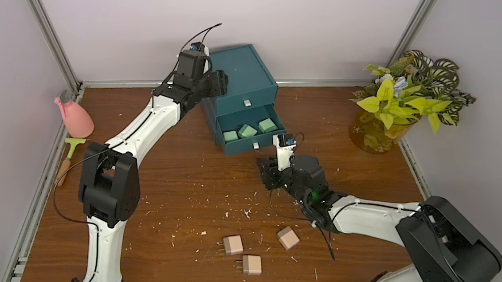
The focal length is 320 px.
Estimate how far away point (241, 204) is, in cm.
93.1
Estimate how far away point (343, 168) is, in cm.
99.7
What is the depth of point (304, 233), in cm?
87.7
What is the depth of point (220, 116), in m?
0.942
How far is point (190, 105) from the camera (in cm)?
72.5
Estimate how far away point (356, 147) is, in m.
1.051
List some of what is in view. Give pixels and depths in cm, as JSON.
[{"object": "green artificial plant", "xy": [416, 85], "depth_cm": 87.1}, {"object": "amber glass vase", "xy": [384, 123], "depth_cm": 80.2}]
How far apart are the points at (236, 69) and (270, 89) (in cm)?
12.2
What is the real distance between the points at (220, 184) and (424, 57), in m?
0.689
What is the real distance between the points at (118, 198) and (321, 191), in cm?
43.2
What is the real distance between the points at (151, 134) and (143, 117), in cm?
4.0
